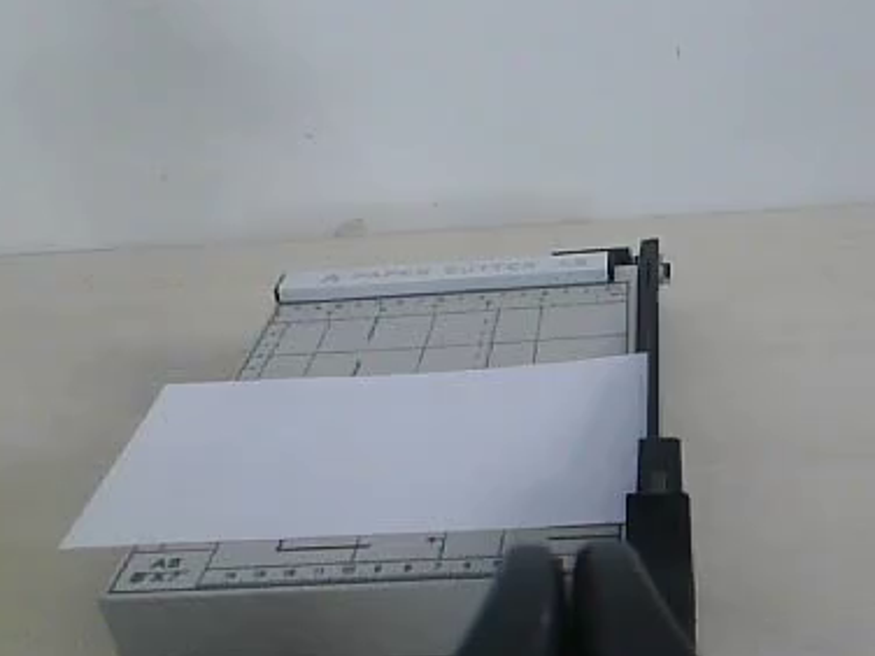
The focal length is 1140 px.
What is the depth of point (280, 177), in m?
0.70
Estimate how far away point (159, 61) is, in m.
0.67
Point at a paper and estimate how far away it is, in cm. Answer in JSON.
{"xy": [496, 447], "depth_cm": 43.2}
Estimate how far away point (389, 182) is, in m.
0.69
